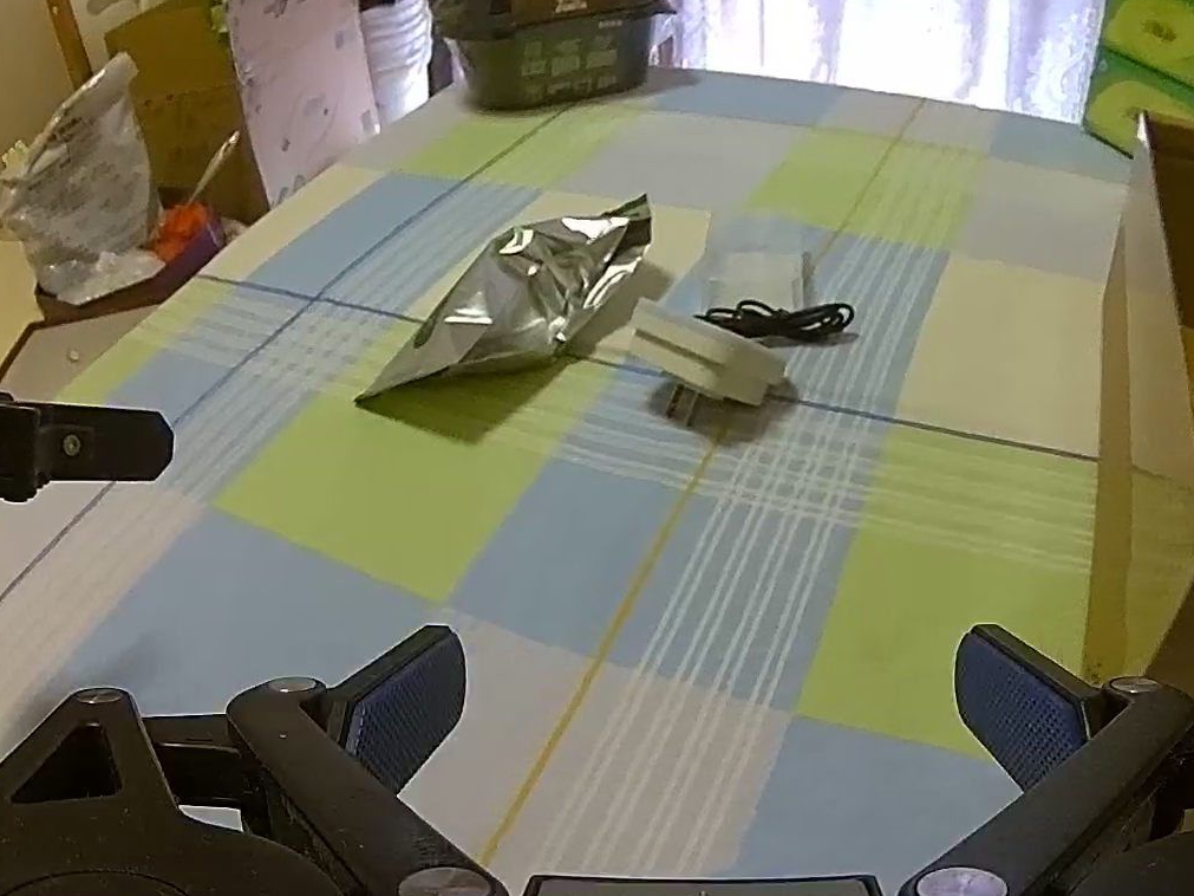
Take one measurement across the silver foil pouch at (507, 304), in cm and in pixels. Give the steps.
Physical size ≈ 6.6 cm
Endpoints: (469, 266), (557, 354)
Size in the image = sqrt((557 - 469)^2 + (354 - 266)^2) = 124 px
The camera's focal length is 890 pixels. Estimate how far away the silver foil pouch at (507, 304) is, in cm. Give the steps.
Distance from the camera = focal length * physical size / size in the image = 890 * 6.6 / 124 = 47.4 cm
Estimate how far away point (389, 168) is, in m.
0.67
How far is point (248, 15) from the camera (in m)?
1.09
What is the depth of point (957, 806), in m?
0.27
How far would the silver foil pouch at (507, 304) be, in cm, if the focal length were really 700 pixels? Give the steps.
Distance from the camera = focal length * physical size / size in the image = 700 * 6.6 / 124 = 37.3 cm
